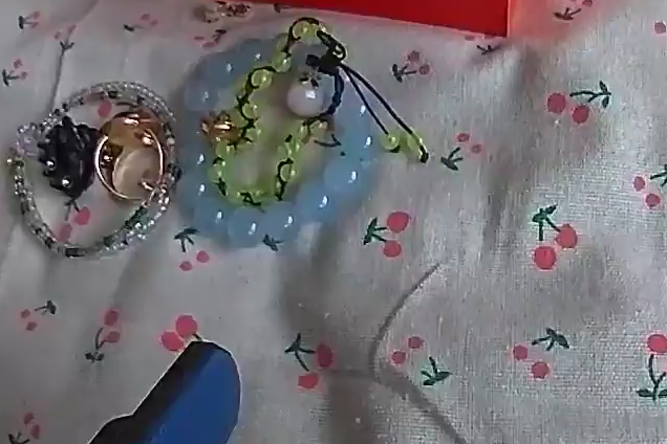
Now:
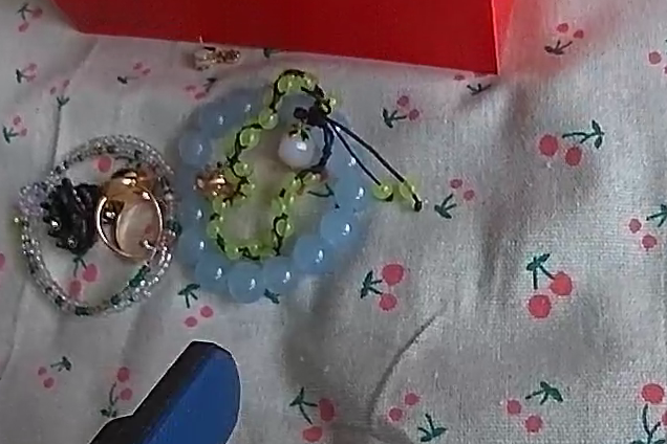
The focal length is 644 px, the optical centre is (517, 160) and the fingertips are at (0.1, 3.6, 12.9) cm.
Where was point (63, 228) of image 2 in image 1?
[59, 168]
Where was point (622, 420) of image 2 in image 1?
[628, 369]
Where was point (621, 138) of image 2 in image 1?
[627, 100]
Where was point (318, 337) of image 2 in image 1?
[318, 284]
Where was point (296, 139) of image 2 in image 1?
[306, 86]
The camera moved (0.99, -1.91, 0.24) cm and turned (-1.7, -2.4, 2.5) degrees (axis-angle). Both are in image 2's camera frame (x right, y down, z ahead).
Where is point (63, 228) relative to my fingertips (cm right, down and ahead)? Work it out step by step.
Match in image 1: (59, 168)
Lens distortion: too large to triangulate
Depth ≈ 17.6 cm
Right of the camera ≈ -15.2 cm
Down from the camera ≈ 2.3 cm
From the fingertips = (right, down, depth) − fingertips = (-15.2, 2.3, 17.6) − (0.1, 3.6, 12.9) = (-15.3, -1.3, 4.7) cm
Would closing now pinch that exact spot? no
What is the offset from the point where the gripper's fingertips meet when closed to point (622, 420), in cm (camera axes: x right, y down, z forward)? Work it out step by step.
Match in image 1: (628, 369)
Lens distortion: too large to triangulate
Depth ≈ 15.3 cm
Right of the camera ≈ 2.7 cm
Down from the camera ≈ 6.6 cm
From the fingertips = (right, down, depth) − fingertips = (2.7, 6.6, 15.3) − (0.1, 3.6, 12.9) = (2.6, 3.0, 2.4) cm
Would closing now pinch that exact spot? no
